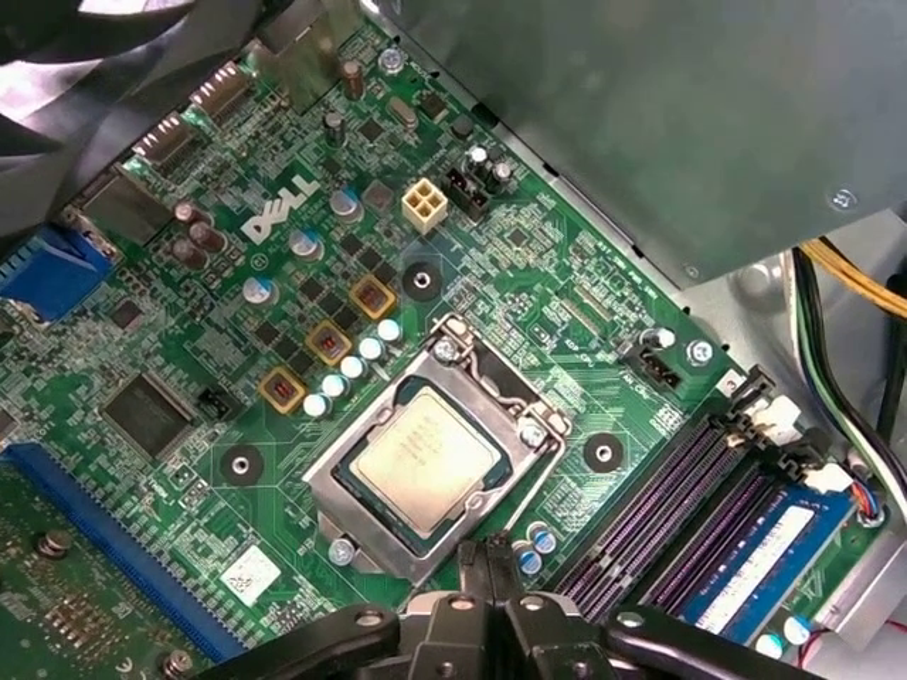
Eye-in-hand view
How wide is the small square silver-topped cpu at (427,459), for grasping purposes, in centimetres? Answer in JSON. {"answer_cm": 3.2}
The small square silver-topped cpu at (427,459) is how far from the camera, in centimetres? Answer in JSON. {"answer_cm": 15.9}
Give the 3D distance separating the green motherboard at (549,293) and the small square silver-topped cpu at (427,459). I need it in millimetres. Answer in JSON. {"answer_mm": 62}
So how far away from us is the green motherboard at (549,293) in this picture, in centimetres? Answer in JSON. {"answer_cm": 17.3}
